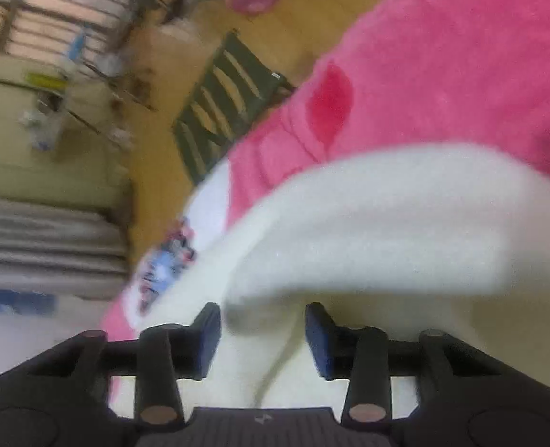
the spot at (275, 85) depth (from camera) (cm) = 58.4
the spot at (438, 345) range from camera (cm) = 7.7
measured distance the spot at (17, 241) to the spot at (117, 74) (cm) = 139.7
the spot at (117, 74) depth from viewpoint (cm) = 213.7
